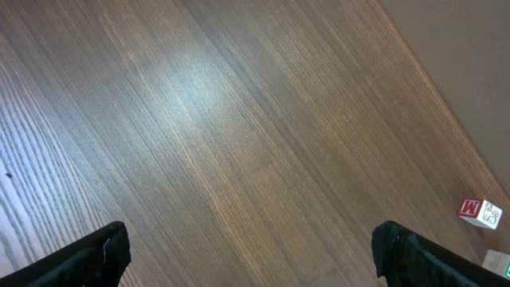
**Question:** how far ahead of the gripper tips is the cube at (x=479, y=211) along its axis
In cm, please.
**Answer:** 20.3

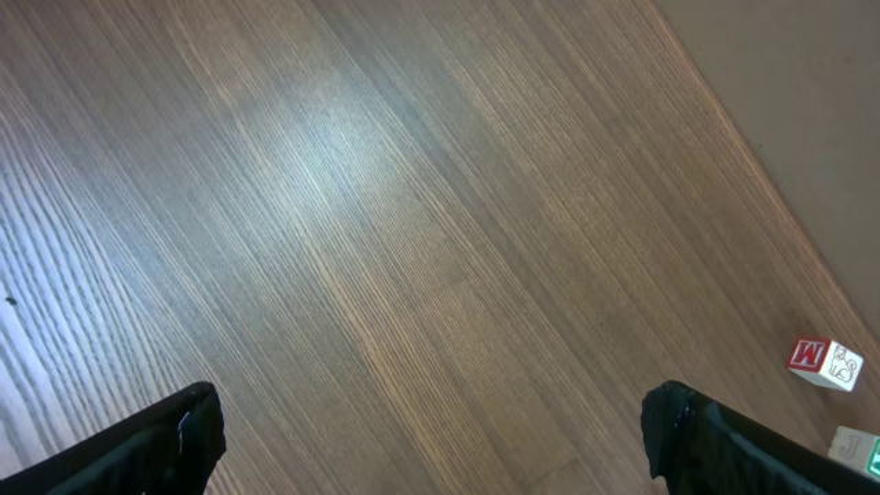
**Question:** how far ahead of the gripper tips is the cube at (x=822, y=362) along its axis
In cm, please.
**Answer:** 20.3

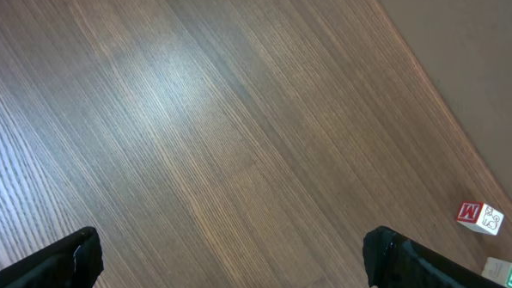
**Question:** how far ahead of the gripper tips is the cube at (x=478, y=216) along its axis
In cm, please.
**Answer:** 20.3

